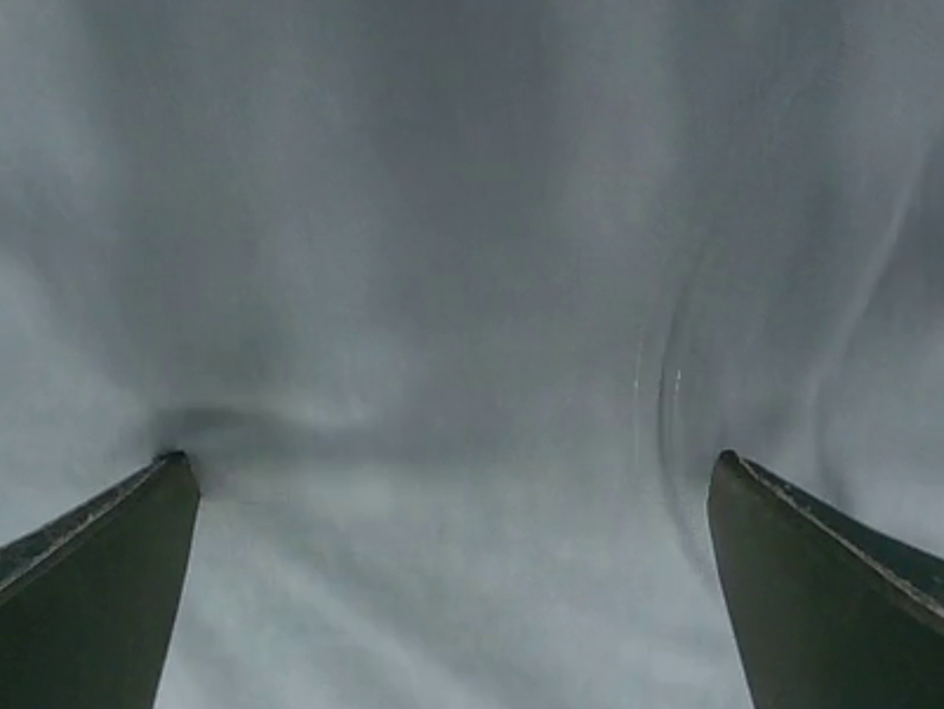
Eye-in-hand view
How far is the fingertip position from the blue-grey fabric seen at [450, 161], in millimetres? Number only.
53
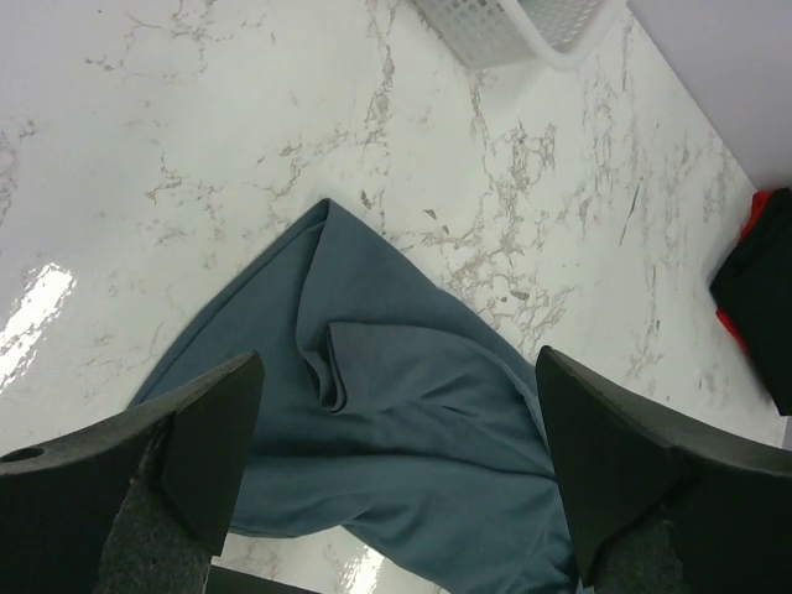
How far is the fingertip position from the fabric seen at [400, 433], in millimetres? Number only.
261
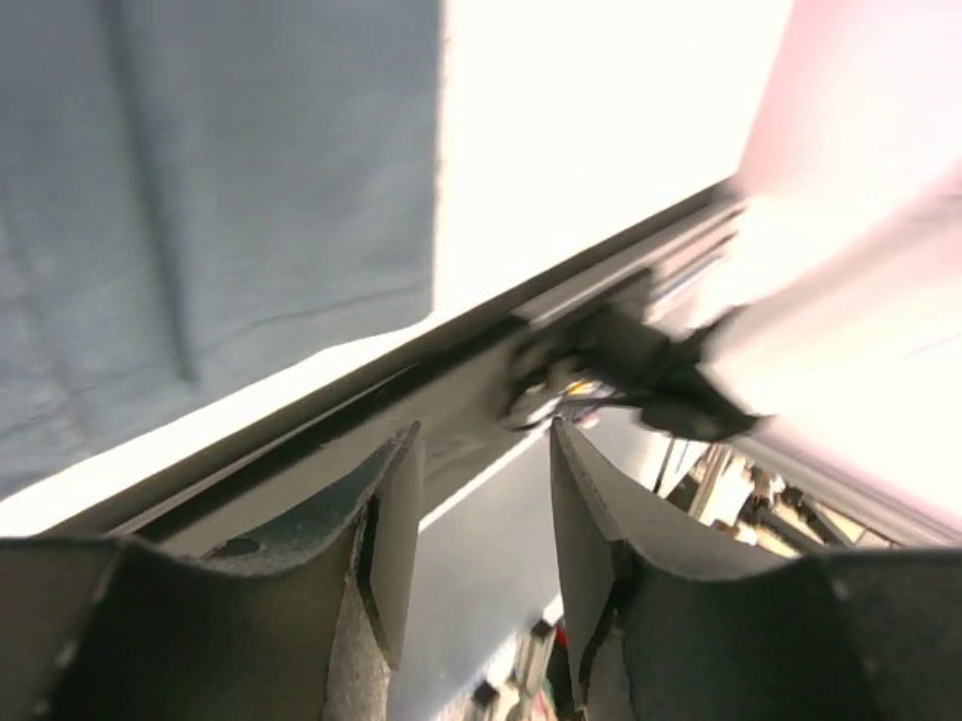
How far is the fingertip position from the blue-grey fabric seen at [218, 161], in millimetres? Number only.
137
